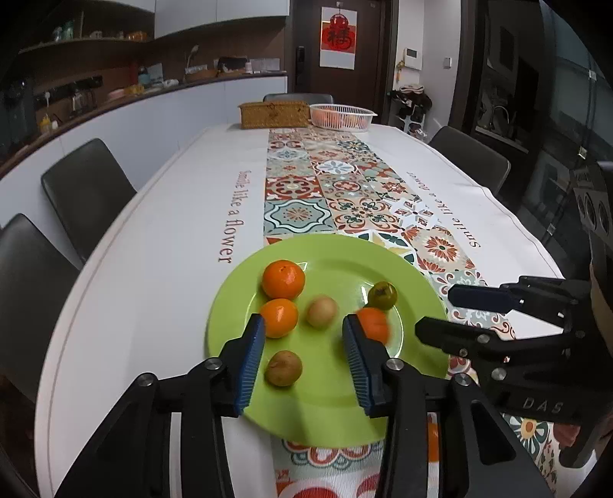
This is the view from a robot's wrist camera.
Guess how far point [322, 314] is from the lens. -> 19.8 cm
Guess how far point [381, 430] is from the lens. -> 12.8 cm
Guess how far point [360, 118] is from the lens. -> 74.3 cm
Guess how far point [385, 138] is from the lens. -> 74.3 cm
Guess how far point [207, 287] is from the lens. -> 24.4 cm
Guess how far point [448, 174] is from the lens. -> 53.9 cm
